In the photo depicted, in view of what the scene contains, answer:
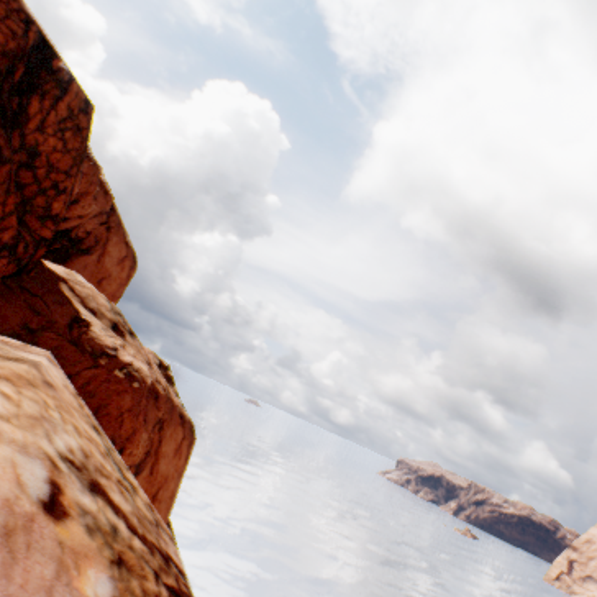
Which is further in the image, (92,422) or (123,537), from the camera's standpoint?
(92,422)

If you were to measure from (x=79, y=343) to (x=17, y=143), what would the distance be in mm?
5909

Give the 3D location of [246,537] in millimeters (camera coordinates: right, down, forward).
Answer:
(-5618, 28441, 63586)

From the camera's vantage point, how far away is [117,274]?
3784 cm

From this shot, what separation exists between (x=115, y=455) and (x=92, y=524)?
2694 mm

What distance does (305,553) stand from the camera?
6671cm

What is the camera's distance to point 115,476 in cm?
718

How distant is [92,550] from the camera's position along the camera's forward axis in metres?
5.34

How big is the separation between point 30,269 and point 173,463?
13.1 meters

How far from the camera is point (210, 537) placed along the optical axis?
58377 mm

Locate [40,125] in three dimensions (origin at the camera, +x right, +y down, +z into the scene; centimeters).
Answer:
(-688, -470, 1541)

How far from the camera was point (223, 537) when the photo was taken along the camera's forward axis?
60173mm

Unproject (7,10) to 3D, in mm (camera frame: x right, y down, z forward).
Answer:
(-6596, -6658, 13209)

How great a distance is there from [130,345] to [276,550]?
4971cm

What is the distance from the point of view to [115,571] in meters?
5.40

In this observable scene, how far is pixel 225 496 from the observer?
79.5m

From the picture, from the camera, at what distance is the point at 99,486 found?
251 inches

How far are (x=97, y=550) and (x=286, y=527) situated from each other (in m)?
76.6

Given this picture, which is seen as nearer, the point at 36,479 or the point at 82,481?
the point at 36,479

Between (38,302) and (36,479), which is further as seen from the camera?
(38,302)

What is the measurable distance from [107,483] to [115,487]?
142mm

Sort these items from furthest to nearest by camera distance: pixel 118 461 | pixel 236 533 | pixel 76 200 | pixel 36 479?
pixel 236 533
pixel 76 200
pixel 118 461
pixel 36 479

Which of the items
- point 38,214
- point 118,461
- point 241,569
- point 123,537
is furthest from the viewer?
point 241,569
